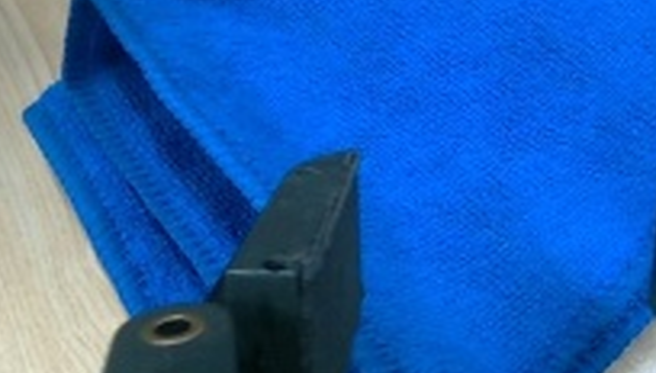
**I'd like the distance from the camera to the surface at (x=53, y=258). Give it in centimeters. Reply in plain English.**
The distance between the lens and the surface at (x=53, y=258) is 19.2 cm.

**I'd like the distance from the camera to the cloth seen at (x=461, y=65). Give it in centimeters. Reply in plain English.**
The distance between the lens and the cloth seen at (x=461, y=65) is 16.9 cm.

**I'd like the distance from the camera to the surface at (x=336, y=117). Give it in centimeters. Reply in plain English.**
The distance between the lens and the surface at (x=336, y=117) is 17.1 cm.

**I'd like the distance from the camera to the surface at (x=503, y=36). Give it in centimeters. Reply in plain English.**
The distance between the lens and the surface at (x=503, y=36) is 16.7 cm.

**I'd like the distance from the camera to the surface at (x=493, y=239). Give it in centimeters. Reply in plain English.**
The distance between the lens and the surface at (x=493, y=239) is 14.4 cm.

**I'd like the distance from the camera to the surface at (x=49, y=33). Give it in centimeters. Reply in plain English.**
The distance between the lens and the surface at (x=49, y=33) is 24.5 cm.

